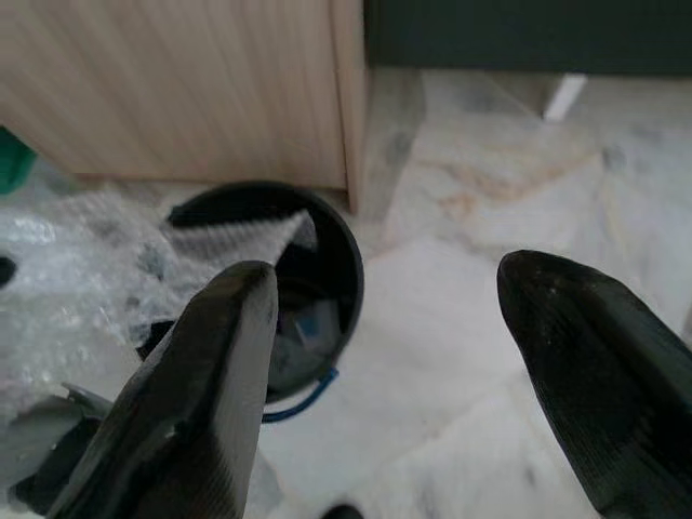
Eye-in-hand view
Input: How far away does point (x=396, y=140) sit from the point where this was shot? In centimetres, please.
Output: 92
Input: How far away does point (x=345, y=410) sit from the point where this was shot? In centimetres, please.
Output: 75
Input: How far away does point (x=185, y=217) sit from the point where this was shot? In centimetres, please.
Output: 61
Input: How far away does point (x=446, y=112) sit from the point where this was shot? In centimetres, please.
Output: 93
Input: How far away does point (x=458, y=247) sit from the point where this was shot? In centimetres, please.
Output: 85
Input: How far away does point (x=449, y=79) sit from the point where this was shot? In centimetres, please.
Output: 95
